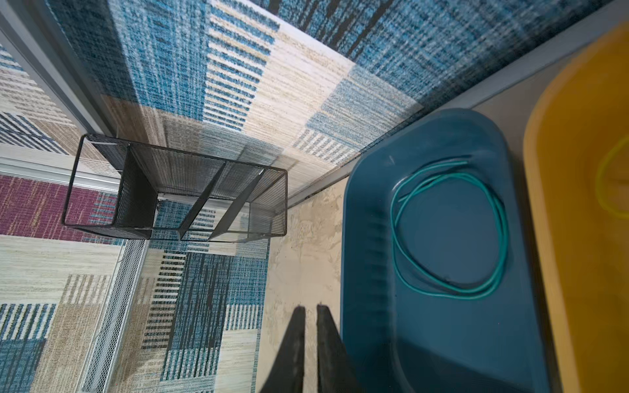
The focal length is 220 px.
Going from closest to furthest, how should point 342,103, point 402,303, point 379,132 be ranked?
point 402,303, point 342,103, point 379,132

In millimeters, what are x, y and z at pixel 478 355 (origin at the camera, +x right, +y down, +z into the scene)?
(135, 122, 178)

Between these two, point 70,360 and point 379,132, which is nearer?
point 379,132

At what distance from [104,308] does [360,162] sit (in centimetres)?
74.8

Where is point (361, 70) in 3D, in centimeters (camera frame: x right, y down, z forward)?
(5.6, -12.8, 24.5)

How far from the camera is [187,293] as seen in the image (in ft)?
2.19

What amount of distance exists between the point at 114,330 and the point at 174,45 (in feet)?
2.12

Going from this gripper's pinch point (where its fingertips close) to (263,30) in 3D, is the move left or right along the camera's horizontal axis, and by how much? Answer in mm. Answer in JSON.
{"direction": "left", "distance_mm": 45}

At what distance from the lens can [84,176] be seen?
23.55 inches

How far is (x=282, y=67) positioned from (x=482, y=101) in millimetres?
216

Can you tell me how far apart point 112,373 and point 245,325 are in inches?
12.75

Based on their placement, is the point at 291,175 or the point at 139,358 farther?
the point at 139,358

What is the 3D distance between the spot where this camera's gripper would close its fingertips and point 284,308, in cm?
50.0

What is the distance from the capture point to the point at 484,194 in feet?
0.64

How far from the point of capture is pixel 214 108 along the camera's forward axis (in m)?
0.33

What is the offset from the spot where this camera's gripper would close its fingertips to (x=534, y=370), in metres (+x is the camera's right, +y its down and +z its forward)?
(0.107, 0.028, 0.010)

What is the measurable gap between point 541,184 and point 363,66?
0.619ft

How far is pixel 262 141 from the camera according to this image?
0.41 meters

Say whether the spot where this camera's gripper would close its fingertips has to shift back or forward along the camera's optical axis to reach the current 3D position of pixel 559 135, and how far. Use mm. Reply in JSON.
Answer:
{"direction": "forward", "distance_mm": 28}

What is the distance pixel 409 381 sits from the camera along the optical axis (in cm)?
22.3

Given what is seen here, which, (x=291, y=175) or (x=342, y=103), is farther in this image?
(x=291, y=175)

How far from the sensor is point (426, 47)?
0.21 meters

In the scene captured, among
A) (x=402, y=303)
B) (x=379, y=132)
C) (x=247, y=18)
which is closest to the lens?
(x=247, y=18)

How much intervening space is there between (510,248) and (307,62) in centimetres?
24.7

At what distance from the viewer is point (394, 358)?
238 millimetres

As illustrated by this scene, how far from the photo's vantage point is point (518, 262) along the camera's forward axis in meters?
0.12

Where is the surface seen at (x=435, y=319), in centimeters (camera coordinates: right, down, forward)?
(12.0, 11.3, 21.2)
